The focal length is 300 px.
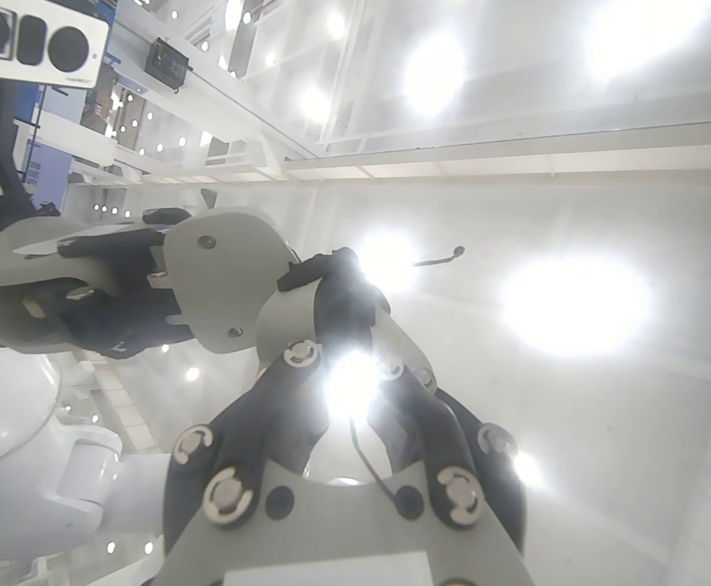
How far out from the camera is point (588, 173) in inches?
170.40

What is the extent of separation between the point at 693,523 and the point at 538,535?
6.370ft

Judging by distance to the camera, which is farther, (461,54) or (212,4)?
(212,4)

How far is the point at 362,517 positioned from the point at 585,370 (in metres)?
5.525

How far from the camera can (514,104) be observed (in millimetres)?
4194

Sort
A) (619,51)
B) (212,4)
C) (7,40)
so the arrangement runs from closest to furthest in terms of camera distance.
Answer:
(7,40) → (619,51) → (212,4)

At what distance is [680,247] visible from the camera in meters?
3.945

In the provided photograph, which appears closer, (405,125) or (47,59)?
(47,59)

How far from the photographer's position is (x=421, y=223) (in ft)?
16.851

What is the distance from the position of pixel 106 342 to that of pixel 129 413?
28.349 ft

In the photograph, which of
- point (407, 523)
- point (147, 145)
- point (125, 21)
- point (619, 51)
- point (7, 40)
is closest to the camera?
point (407, 523)

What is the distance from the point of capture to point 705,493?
13.128 feet

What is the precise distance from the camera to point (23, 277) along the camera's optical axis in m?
0.100

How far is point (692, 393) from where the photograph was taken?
12.751ft

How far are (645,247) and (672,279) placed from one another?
51.0cm

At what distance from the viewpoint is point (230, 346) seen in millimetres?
126

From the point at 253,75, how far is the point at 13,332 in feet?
24.034

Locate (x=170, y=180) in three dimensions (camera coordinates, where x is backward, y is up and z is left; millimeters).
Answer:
(-6407, 2440, 4015)

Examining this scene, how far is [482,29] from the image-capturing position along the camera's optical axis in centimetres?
417.4

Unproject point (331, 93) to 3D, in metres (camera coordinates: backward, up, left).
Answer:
(-5.357, 3.608, 0.450)

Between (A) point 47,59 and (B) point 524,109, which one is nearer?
(A) point 47,59

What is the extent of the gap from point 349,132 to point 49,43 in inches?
223.41

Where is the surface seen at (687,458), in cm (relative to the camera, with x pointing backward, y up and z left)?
(-402.6, -217.1, -436.9)
